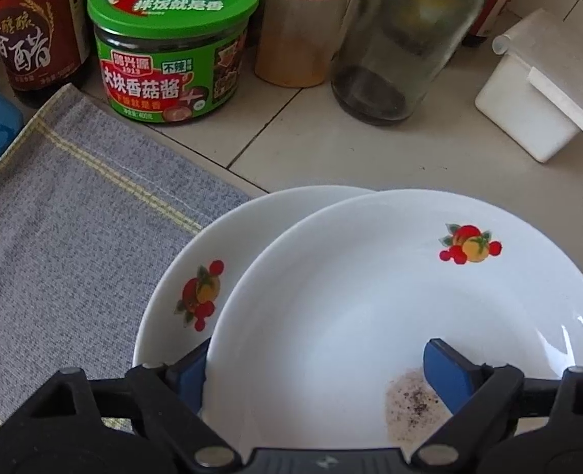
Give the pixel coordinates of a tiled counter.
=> column 331, row 151
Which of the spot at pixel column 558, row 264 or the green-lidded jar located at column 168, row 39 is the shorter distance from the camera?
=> The spot at pixel column 558, row 264.
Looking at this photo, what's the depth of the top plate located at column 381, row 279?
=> ~6 inches.
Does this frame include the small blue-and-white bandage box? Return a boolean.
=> False
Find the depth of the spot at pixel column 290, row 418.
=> ~5 inches.
